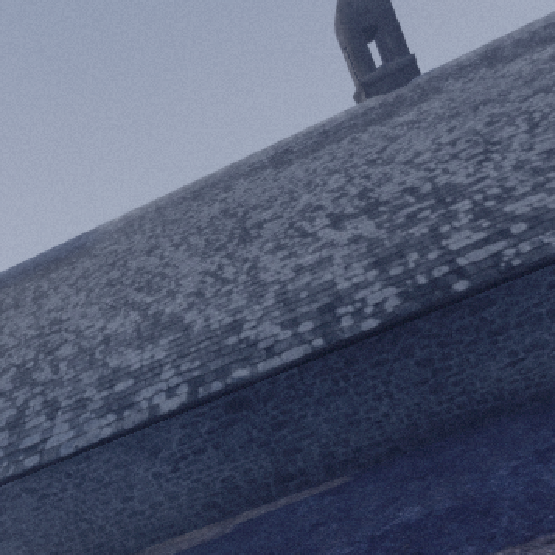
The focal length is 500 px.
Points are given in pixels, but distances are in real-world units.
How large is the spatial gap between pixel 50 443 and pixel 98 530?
7.91ft

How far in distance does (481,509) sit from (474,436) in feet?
10.0

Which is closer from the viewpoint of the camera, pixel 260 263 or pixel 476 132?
pixel 260 263

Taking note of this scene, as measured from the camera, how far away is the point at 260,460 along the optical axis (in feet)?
35.5

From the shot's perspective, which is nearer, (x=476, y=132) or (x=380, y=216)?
(x=380, y=216)

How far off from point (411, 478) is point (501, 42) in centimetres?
1425

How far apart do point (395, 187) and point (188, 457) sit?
882 centimetres

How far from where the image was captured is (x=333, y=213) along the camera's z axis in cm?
1404

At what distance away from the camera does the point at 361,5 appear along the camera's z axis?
58.3 feet

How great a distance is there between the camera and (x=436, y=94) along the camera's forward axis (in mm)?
16996

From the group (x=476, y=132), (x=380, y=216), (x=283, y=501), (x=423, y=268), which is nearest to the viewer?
(x=283, y=501)

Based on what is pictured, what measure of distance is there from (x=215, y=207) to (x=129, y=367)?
6.32 metres

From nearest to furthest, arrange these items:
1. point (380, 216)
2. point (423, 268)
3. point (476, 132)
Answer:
point (423, 268), point (380, 216), point (476, 132)

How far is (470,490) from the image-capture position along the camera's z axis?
805 cm

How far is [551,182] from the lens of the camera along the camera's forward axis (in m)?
12.2

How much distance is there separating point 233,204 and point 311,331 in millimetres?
6422

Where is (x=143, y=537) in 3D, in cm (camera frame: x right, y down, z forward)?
(-322, 621, 1088)

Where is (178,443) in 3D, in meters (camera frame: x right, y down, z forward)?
(-2.32, 3.87, 10.94)

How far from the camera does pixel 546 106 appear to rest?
14.4 meters

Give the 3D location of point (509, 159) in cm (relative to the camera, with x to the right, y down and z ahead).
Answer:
(567, -276, 1331)

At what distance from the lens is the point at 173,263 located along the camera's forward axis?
1481cm

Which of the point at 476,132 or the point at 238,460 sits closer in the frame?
the point at 238,460

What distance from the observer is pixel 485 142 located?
1419 cm
